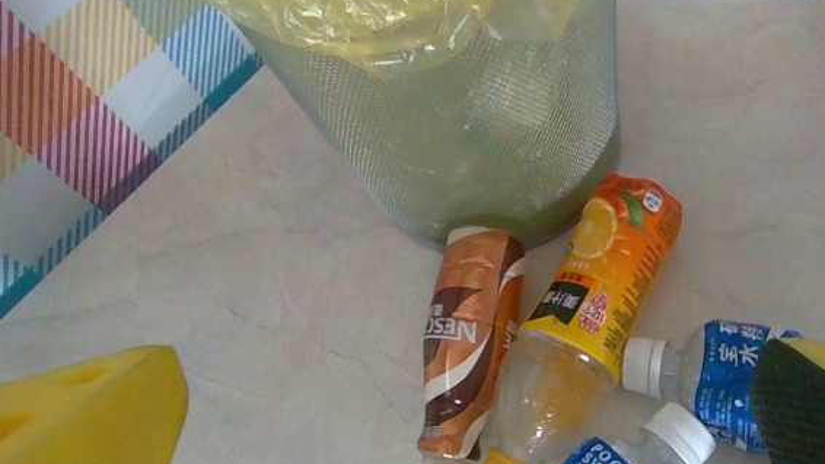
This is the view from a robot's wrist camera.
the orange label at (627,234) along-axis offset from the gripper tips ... 8.8in
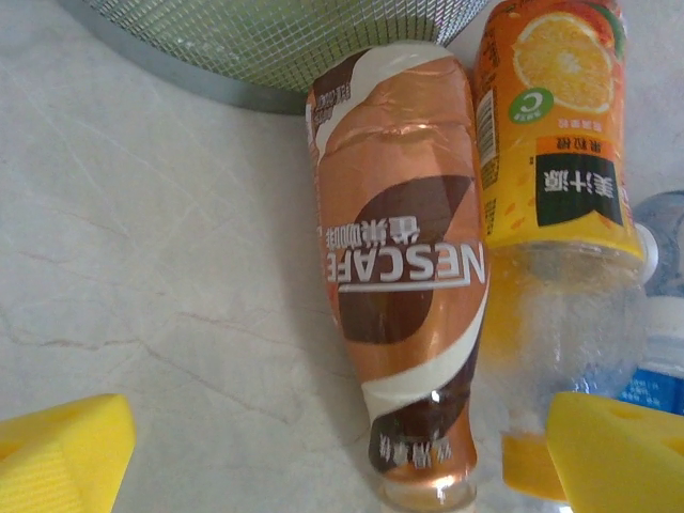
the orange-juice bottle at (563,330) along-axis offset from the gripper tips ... 1.9in
